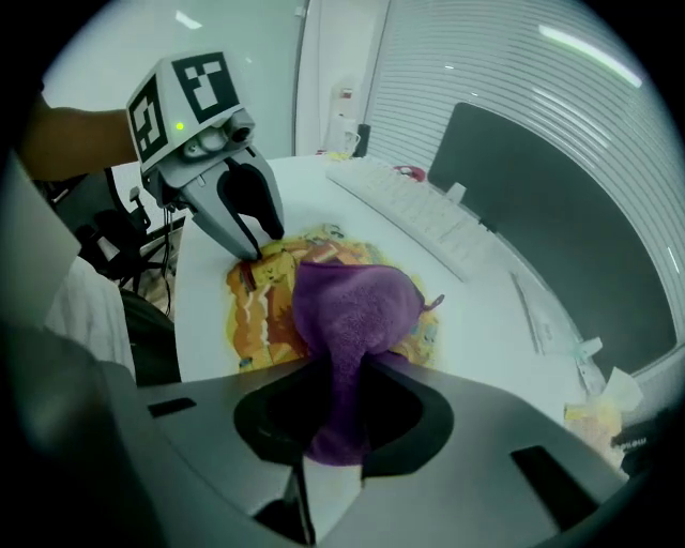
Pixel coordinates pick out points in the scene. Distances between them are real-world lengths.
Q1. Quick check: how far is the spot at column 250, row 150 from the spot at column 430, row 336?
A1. I'd say 27.3 cm.

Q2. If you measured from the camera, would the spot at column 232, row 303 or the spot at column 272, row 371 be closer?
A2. The spot at column 272, row 371, by the look of it.

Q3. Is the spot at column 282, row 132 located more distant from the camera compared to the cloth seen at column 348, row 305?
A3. yep

